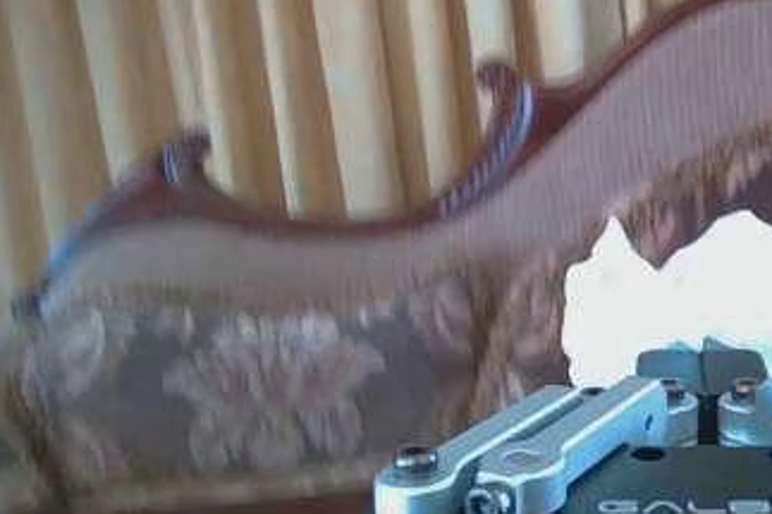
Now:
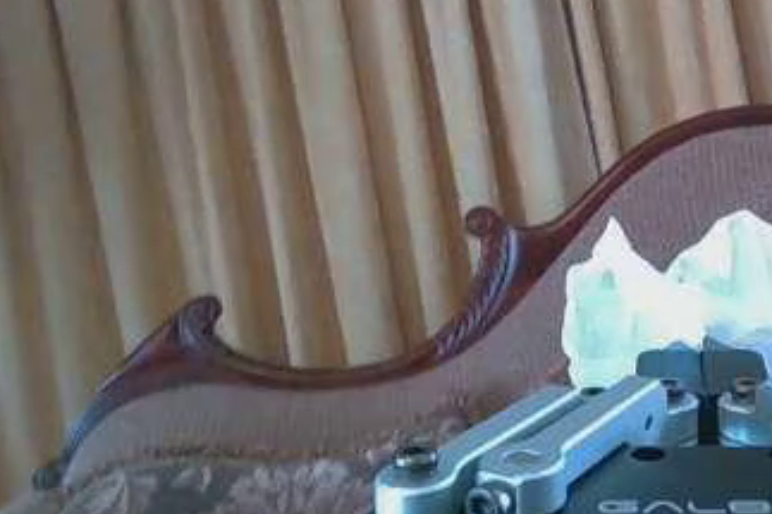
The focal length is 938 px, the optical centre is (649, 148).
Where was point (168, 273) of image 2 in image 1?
[157, 96]
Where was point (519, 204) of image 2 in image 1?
[537, 56]
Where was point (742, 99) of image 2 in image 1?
out of view
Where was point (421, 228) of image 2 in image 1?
[429, 74]
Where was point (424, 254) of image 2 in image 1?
[430, 102]
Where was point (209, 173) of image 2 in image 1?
out of view
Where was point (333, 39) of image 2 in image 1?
out of view
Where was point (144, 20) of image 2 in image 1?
out of view
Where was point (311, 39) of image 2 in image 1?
out of view
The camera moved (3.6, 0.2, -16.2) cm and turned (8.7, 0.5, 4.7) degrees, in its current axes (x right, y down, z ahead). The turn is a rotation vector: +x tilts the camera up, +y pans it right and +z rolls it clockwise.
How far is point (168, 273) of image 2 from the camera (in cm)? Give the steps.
Match in image 1: (157, 96)
Lens distortion: small
Without the rotation = (157, 96) rotated by (-8.7, -0.5, -4.7) degrees = (147, 280)
Shift in x = 147 - 168 = -21 px
Pixels from centre = 147 - 649 = -502 px
Depth = (focal length * move right - pixels from centre * move ahead) / shift = (938 * 3.6 - (-502) * (-16.2)) / (-21) = (3376.8 - 8132.4) / (-21) = -4755.6 / (-21) = 226.5 cm
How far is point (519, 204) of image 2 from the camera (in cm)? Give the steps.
Match in image 1: (537, 56)
Lens distortion: small
Without the rotation = (537, 56) rotated by (-8.7, -0.5, -4.7) degrees = (528, 208)
Shift in x = 528 - 519 = 9 px, too small to triangulate
Depth by eye ~ 231.0 cm
